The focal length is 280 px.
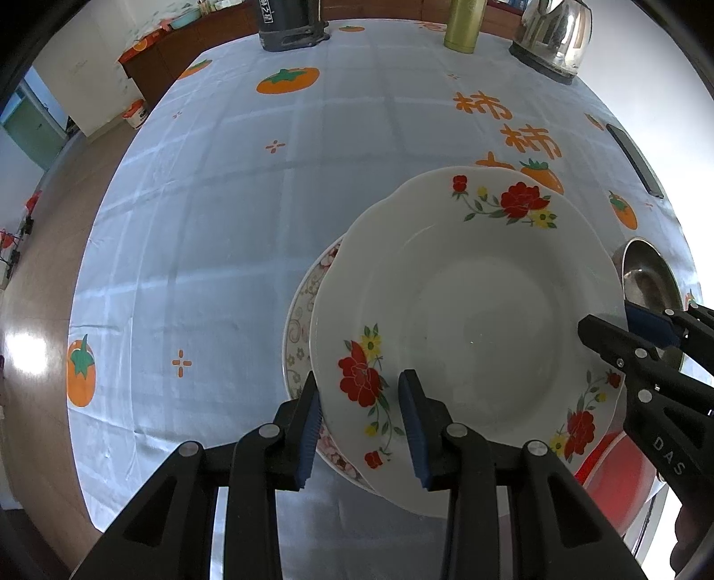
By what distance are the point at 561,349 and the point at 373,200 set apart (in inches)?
6.86

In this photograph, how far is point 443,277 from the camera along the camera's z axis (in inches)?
5.43

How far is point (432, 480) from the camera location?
63 mm

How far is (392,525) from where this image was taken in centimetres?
14.5

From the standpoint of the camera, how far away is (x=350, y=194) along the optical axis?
0.211 m

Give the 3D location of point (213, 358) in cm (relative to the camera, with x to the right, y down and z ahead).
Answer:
(-10.8, 3.7, 17.8)

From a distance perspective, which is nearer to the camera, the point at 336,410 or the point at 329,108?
the point at 336,410

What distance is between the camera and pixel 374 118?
23.8cm

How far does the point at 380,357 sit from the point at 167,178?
306 millimetres

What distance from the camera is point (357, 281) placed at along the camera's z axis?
0.118 meters

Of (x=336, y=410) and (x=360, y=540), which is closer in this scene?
(x=336, y=410)

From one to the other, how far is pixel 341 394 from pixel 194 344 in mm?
139

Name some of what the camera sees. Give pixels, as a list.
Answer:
- patterned plate (303, 312)

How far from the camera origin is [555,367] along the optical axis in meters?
0.128

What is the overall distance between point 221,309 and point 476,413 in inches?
7.28

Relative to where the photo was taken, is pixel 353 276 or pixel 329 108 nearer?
pixel 353 276

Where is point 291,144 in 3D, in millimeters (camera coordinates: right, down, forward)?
(-67, -160, 230)

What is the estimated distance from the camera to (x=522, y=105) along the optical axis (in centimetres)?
25.4
